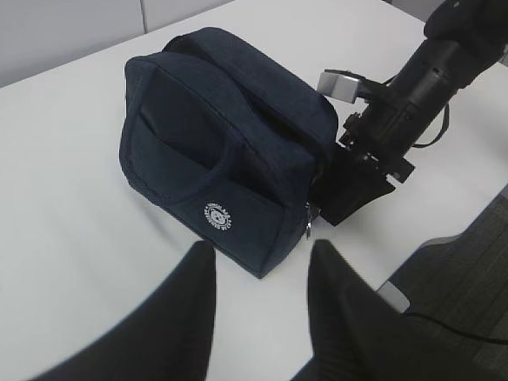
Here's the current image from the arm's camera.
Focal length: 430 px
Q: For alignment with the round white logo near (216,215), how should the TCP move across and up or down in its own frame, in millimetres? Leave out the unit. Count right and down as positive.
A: (-42, 135)
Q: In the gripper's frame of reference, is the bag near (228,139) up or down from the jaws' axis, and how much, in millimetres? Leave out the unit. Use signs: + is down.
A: 43
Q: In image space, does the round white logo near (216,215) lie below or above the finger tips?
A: above
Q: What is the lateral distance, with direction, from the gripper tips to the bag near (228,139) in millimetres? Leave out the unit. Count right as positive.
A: -26
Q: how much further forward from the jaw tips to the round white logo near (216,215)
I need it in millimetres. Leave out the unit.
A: 279
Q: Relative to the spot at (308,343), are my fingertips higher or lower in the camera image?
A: higher
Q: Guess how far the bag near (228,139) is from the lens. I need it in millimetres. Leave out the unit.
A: 363
